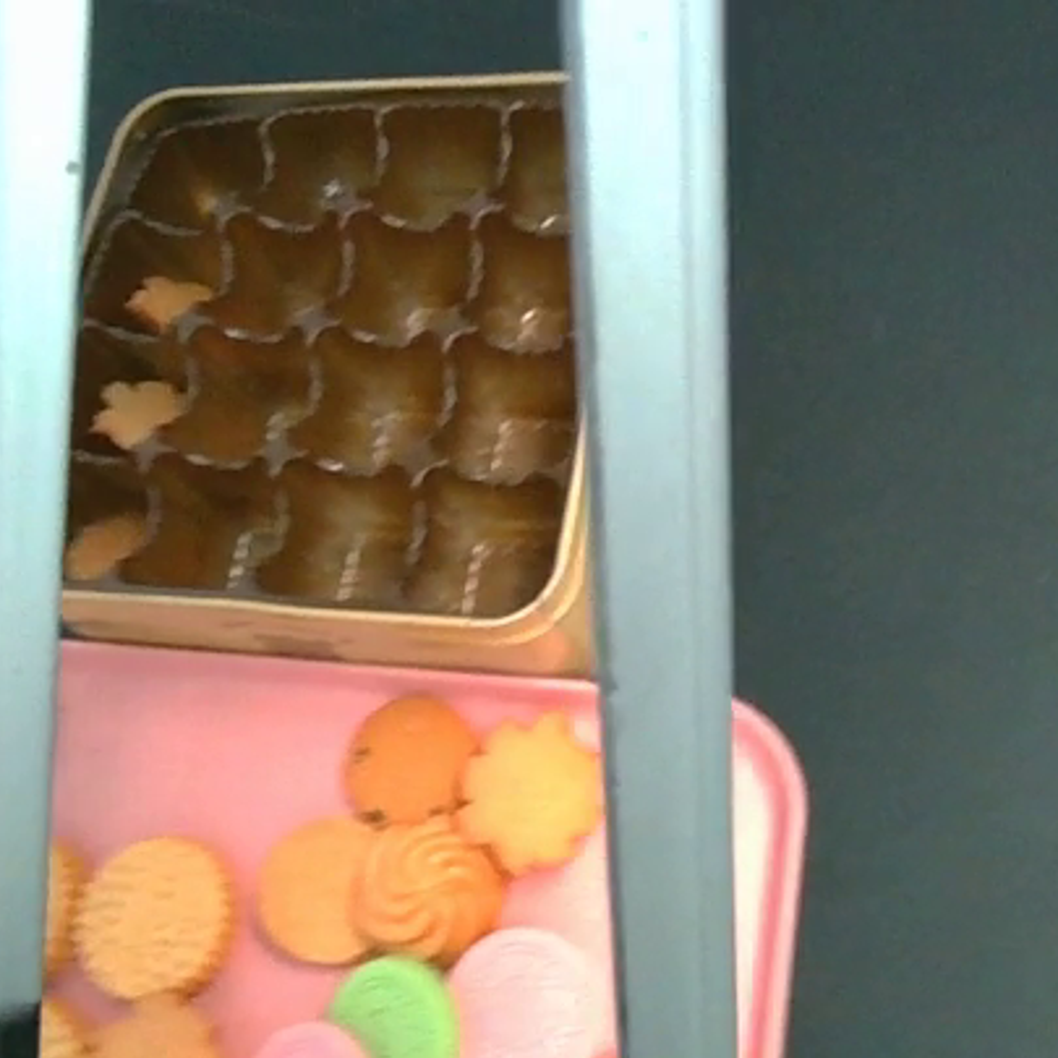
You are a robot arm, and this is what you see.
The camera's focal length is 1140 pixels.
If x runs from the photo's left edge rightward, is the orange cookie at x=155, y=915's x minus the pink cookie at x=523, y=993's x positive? no
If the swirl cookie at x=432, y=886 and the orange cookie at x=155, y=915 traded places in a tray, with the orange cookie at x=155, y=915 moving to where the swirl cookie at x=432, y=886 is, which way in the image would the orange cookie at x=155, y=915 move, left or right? right
